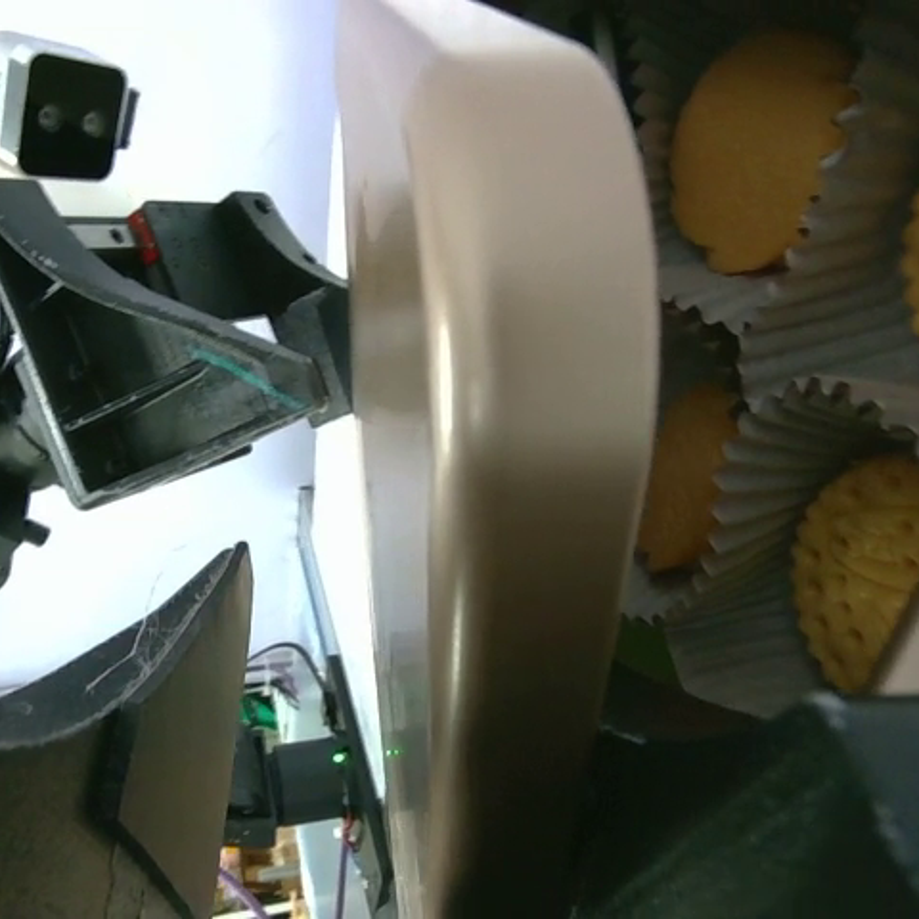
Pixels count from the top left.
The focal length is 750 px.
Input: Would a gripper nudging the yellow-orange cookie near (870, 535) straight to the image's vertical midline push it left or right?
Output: left
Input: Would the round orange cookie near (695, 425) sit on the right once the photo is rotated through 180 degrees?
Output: no
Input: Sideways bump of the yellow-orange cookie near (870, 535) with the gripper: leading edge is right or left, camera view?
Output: right
